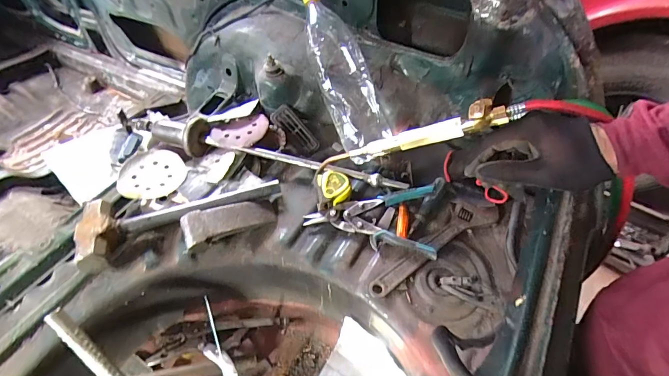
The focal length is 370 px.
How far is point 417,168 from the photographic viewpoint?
0.746 m

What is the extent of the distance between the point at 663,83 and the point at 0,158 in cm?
253.8

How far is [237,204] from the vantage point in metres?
0.659

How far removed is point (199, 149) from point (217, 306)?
1.036 feet

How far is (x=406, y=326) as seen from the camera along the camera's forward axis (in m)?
0.564

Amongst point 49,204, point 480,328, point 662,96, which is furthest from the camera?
point 662,96

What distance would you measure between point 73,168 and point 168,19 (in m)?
0.565

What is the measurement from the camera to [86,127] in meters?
1.546

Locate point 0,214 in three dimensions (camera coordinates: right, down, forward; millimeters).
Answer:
(-880, 70, 973)

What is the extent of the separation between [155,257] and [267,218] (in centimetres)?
19.9

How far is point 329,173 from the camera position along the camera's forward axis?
688mm

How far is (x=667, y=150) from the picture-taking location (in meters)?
0.357

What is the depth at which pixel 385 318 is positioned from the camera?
22.93 inches

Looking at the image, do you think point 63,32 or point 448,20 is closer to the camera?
point 448,20

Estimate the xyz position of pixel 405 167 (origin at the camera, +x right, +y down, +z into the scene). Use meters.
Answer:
(0.140, -0.041, 0.732)

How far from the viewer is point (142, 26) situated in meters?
1.361

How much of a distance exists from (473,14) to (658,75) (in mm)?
1264

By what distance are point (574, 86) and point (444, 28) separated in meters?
0.291

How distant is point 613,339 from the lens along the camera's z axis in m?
0.319

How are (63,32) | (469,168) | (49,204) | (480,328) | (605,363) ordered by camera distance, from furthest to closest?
(63,32)
(49,204)
(480,328)
(469,168)
(605,363)

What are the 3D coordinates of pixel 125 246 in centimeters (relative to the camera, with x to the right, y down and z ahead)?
(-36.2, 10.2, 64.0)

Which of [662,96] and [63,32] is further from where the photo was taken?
[63,32]
